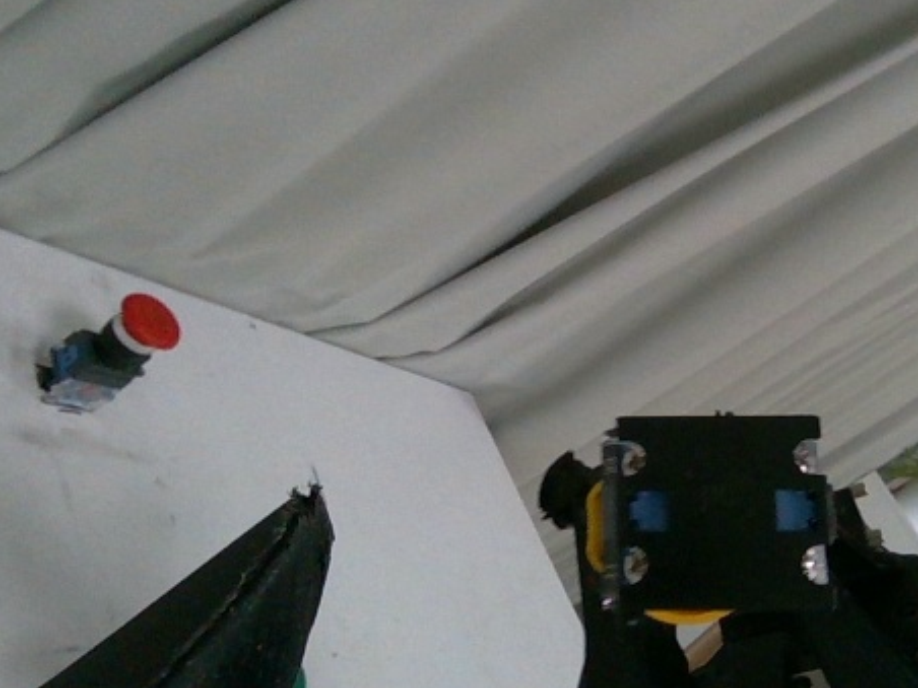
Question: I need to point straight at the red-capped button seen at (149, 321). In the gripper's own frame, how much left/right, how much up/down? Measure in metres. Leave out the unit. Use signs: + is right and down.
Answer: [-0.251, 0.152]

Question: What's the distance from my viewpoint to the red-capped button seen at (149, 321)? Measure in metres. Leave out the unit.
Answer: 0.452

